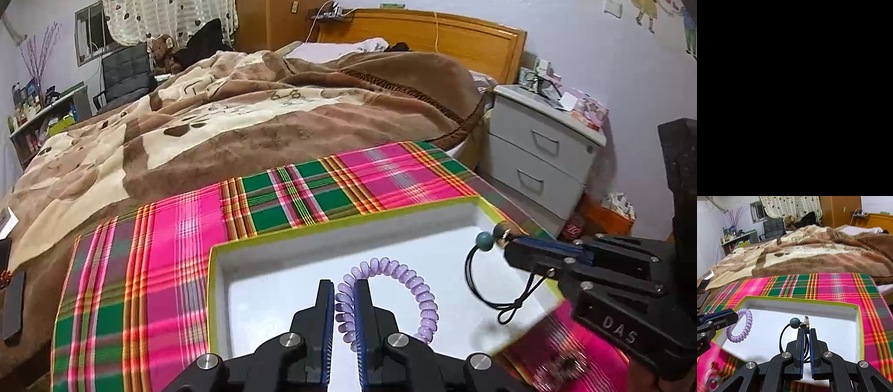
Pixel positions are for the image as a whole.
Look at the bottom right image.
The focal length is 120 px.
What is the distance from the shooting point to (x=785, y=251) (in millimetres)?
851

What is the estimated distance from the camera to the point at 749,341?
8.34 inches

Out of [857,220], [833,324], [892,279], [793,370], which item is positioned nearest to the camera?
[793,370]

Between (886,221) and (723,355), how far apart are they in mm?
1707

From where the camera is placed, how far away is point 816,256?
676mm

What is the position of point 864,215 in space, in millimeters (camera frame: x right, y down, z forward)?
(982, -1213, 1184)

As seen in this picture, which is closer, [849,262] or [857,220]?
[849,262]

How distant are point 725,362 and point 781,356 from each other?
0.639ft

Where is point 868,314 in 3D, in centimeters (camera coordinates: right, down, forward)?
(16.1, 4.2, 21.3)

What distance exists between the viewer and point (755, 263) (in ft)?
2.552

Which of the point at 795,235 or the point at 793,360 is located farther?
the point at 795,235

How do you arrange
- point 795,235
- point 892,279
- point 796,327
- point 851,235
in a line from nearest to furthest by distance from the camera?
point 796,327, point 892,279, point 851,235, point 795,235

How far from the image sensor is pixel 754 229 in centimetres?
226.4

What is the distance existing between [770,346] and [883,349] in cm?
21.0

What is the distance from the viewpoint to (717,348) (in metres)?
0.206

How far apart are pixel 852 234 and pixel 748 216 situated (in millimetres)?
2293

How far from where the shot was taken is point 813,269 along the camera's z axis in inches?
22.58

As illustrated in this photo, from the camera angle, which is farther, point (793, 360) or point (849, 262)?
point (849, 262)

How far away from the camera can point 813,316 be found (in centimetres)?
23.6

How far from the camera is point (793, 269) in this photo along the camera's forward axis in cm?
59.8

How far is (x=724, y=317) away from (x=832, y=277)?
0.324m

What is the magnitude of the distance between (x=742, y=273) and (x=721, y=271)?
0.986 feet

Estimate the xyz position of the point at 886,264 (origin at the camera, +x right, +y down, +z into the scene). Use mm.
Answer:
(506, -179, 484)
